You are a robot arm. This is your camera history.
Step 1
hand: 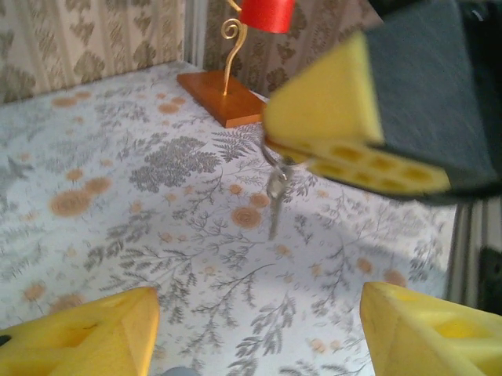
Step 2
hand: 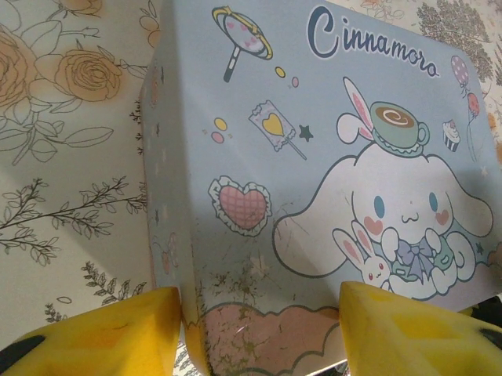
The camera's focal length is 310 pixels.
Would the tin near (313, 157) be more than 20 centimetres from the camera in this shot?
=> no
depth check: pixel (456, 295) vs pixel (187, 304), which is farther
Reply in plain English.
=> As for pixel (456, 295) and pixel (187, 304), the farther away is pixel (456, 295).
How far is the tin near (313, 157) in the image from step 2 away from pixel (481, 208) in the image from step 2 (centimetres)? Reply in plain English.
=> Between the tin near (313, 157) in the image from step 2 and pixel (481, 208) in the image from step 2, the distance is 10.2 centimetres.
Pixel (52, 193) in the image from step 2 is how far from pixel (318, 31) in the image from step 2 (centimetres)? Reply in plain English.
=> The 3D distance between pixel (318, 31) in the image from step 2 and pixel (52, 193) in the image from step 2 comes to 12.7 centimetres.
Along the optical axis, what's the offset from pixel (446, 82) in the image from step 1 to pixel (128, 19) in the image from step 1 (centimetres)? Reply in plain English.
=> Seen from the camera, pixel (128, 19) in the image from step 1 lies further off than pixel (446, 82) in the image from step 1 by about 54.6 centimetres.
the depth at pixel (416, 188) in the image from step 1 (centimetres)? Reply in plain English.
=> The estimated depth of pixel (416, 188) in the image from step 1 from the camera is 10.8 centimetres.
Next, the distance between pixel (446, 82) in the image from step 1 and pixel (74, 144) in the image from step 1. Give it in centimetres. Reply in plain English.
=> A straight line from pixel (446, 82) in the image from step 1 to pixel (74, 144) in the image from step 1 would be 49.8 centimetres long.
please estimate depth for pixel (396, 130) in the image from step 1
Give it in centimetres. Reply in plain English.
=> Pixel (396, 130) in the image from step 1 lies at roughly 8.5 centimetres from the camera.
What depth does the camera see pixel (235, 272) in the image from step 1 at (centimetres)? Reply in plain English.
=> Seen from the camera, pixel (235, 272) in the image from step 1 lies at a depth of 34.4 centimetres.
